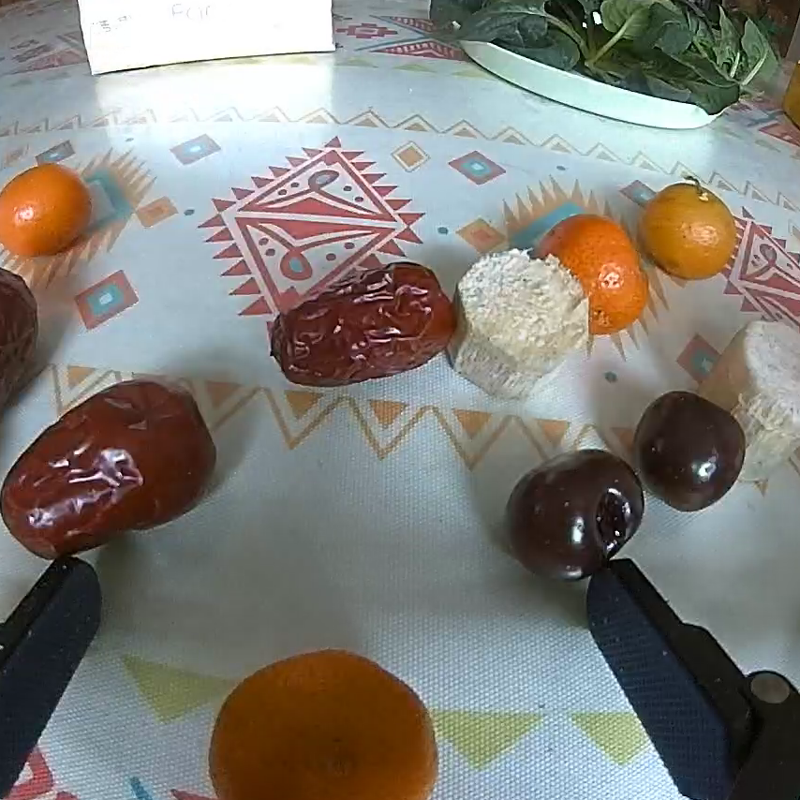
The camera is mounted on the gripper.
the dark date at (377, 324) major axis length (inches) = 1.6
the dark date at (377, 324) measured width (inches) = 0.9
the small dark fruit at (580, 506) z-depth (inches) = 3.8
